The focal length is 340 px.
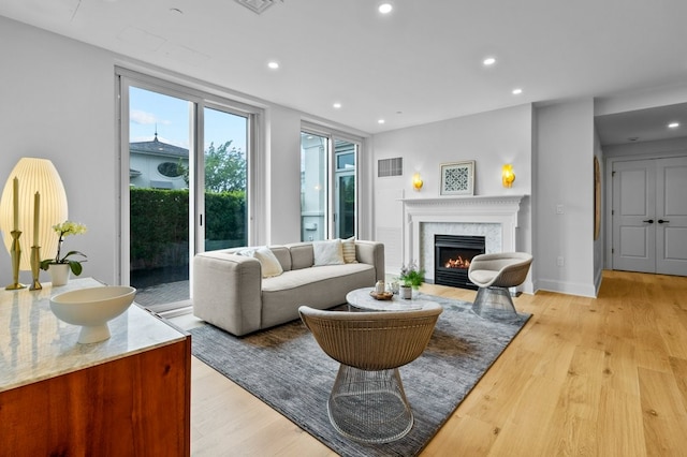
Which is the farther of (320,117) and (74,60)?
(320,117)

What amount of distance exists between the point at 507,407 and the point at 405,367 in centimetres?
67

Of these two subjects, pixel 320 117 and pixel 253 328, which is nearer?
pixel 253 328

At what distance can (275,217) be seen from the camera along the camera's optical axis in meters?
4.52

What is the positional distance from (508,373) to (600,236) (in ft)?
15.4

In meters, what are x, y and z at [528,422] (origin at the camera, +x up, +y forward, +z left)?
(-1.03, 1.79, -0.99)

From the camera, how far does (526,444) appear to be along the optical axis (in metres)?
1.62

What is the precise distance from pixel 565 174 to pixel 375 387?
4085 mm

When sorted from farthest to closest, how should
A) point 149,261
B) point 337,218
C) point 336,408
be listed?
1. point 337,218
2. point 149,261
3. point 336,408

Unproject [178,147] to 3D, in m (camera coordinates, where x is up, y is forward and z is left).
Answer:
(0.91, 3.75, 1.84)

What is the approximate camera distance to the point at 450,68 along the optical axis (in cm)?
339

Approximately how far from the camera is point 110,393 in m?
0.92

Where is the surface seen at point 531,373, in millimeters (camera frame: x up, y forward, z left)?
(-1004, 2316, -1301)

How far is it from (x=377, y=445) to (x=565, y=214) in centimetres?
423

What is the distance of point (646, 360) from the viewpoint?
8.21 feet

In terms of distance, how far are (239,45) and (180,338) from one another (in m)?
2.73

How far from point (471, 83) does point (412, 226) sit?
2416 millimetres

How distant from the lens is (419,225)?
5.48 meters

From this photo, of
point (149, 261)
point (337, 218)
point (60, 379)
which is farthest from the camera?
point (337, 218)

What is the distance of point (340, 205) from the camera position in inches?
232

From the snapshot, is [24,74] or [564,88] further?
[564,88]

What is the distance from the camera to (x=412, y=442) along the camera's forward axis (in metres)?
1.62

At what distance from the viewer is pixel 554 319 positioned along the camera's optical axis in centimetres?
347
